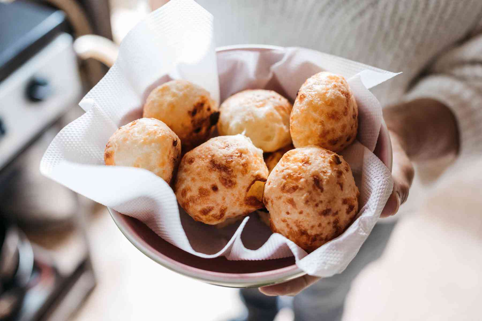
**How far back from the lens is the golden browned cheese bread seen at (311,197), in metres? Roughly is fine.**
Roughly 0.32 metres.

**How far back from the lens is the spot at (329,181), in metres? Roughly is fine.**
Roughly 0.33 metres.

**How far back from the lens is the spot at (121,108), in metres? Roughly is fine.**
Roughly 0.38 metres.

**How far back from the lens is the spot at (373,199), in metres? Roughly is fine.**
Roughly 0.34 metres.

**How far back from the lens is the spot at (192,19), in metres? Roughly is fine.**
Roughly 0.39 metres.

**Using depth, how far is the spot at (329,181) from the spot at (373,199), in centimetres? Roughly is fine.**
3 centimetres

